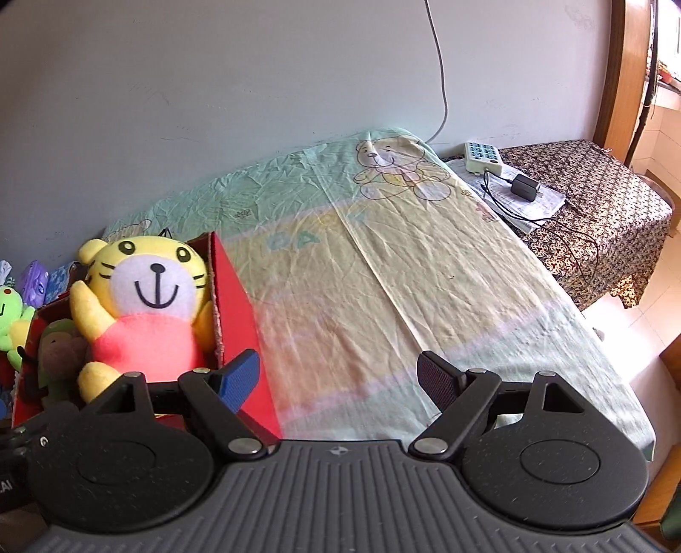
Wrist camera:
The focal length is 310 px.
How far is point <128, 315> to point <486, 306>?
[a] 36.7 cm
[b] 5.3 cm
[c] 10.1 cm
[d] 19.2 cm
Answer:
[a]
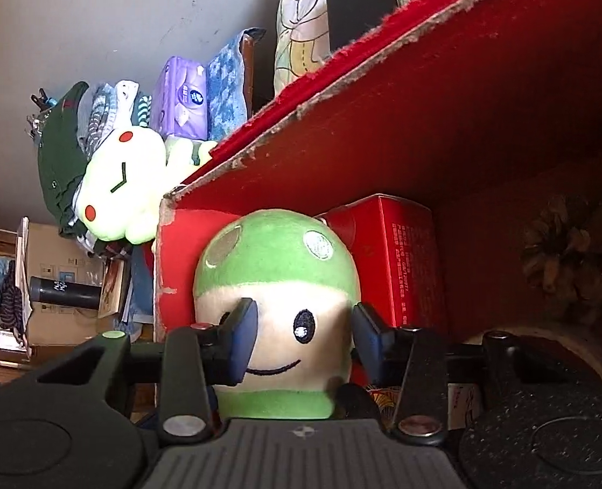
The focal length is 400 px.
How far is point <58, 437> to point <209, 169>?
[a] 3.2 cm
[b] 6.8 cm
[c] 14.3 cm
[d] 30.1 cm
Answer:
[c]
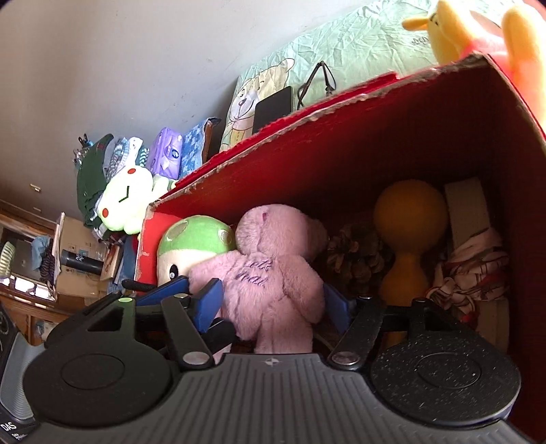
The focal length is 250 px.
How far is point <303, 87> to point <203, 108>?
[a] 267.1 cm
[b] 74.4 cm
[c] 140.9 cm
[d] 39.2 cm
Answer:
[d]
